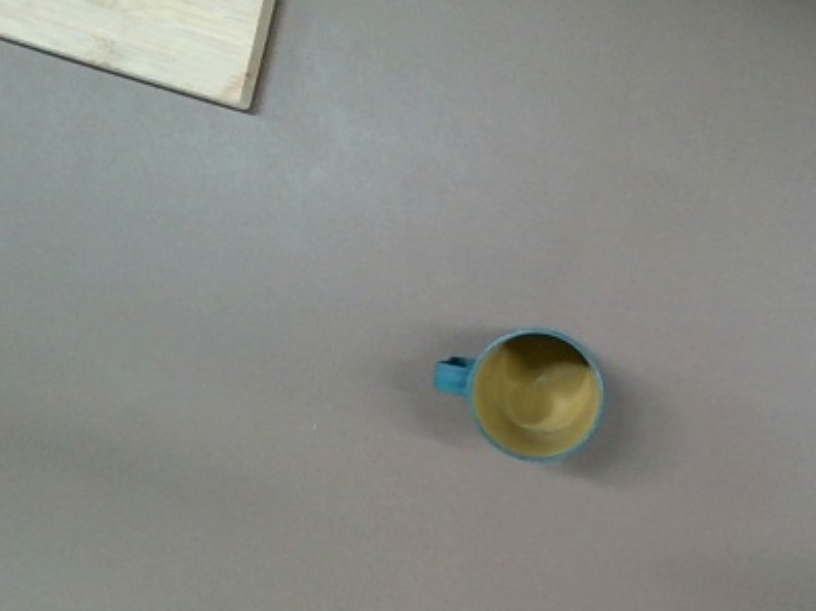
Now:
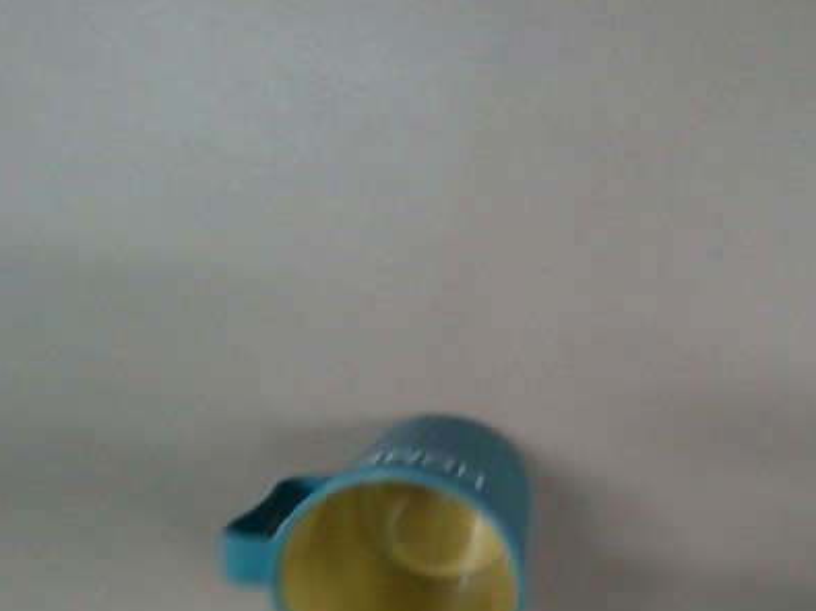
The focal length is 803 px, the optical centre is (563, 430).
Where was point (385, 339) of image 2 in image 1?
[517, 282]
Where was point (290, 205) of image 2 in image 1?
[471, 198]
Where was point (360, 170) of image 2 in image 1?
[515, 182]
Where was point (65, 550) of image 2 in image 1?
[294, 398]
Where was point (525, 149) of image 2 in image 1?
[612, 180]
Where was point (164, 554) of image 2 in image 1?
[358, 406]
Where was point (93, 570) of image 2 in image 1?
[310, 413]
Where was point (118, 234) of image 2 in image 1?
[366, 205]
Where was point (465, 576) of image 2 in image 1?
[549, 430]
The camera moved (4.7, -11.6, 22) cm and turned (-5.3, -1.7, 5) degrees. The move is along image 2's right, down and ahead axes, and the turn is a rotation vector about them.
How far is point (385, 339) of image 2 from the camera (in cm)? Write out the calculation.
Same point in image 1: (517, 282)
Lens distortion: small
Without the rotation = (517, 282) rotated by (5.3, 1.7, -5) degrees = (524, 208)
Parallax in x = 524 - 385 = 139 px
Pixels from centre = 524 - 563 = -39 px
Depth = (focal length * move right - pixels from centre * move ahead) / parallax = (803 * 4.7 - (-39) * 22) / 139 = (3774.1 - (-858)) / 139 = 4632.1 / 139 = 33.3 cm
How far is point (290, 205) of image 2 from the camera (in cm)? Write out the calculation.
Same point in image 1: (471, 198)
Lens distortion: small
Without the rotation = (471, 198) rotated by (5.3, 1.7, -5) degrees = (469, 124)
Parallax in x = 469 - 290 = 179 px
Pixels from centre = 469 - 563 = -94 px
Depth = (focal length * move right - pixels from centre * move ahead) / parallax = (803 * 4.7 - (-94) * 22) / 179 = (3774.1 - (-2068)) / 179 = 5842.1 / 179 = 32.6 cm
